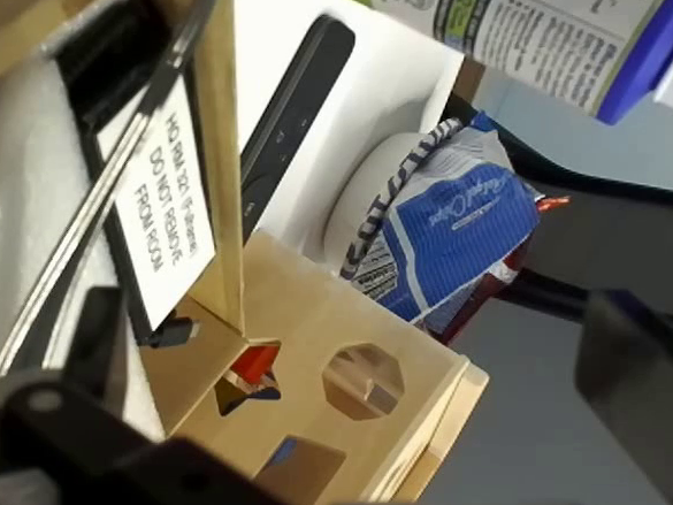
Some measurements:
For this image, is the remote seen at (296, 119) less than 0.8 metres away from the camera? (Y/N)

Y

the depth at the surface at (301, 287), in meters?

~0.455 metres

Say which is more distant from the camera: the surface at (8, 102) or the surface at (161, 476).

The surface at (8, 102)

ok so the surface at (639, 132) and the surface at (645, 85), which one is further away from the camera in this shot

The surface at (639, 132)

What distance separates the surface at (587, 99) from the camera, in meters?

~0.253 metres

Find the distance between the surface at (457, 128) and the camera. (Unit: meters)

~0.567 metres

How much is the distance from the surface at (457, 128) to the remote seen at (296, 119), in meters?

~0.181 metres

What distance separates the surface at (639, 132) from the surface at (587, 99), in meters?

~1.483 metres

